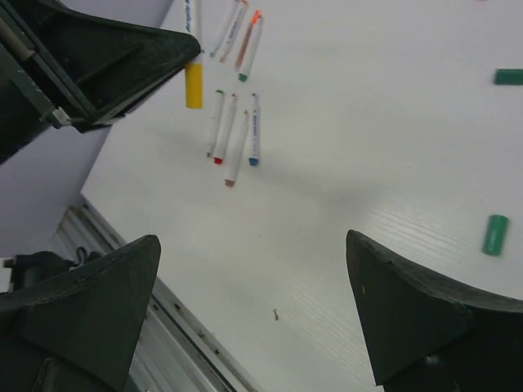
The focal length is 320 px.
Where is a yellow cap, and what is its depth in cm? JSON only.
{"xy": [193, 69], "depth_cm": 22.0}
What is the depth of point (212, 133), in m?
0.489
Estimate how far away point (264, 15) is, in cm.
50.0
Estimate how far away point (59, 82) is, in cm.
19.2
